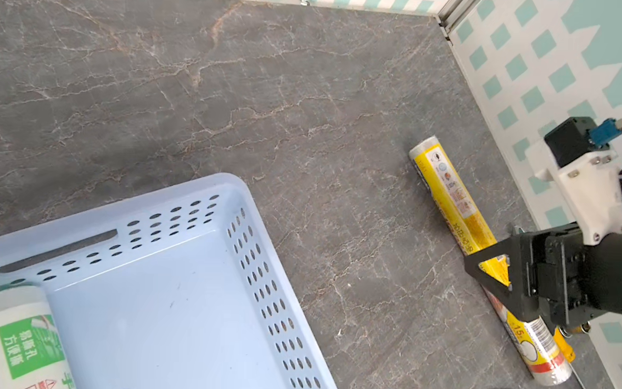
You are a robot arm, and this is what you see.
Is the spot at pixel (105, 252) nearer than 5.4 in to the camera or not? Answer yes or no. no
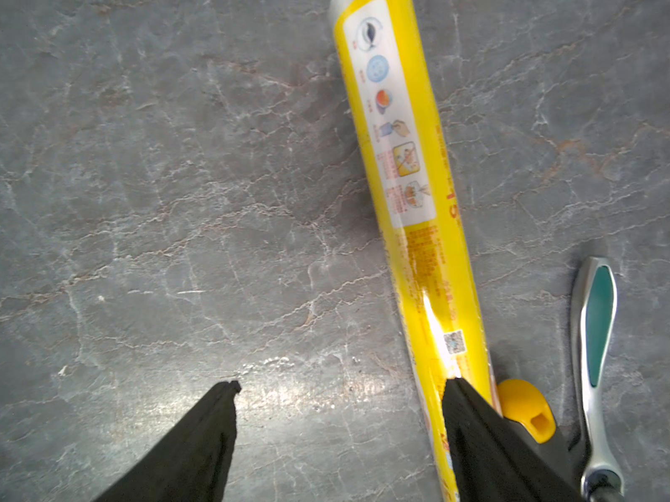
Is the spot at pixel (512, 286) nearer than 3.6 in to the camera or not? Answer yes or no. no
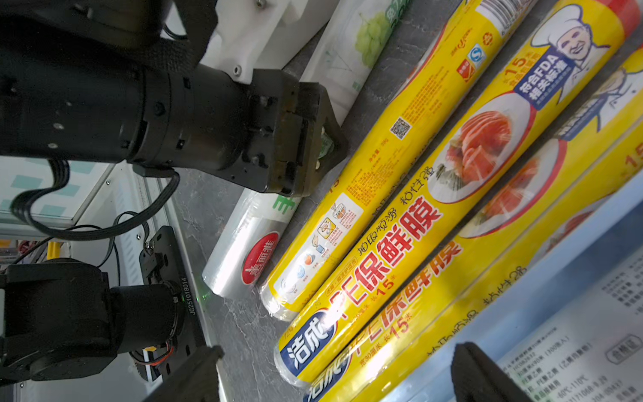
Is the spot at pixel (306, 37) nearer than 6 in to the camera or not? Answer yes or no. no
